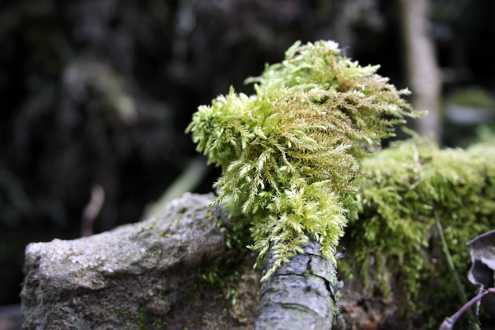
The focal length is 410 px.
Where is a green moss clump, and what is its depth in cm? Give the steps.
Position in the image: (298, 144)
Endpoints: (252, 247), (351, 61)
Size in pixels = sqrt((351 - 252)^2 + (247 - 61)^2) = 211 px
Actual size ≈ 7.0 cm
Distance from the camera = focal length * actual size / size in pixels = 410 * 7.0 / 211 = 13.6 cm
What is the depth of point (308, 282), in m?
0.114
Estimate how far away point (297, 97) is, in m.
0.138
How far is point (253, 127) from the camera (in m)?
0.137
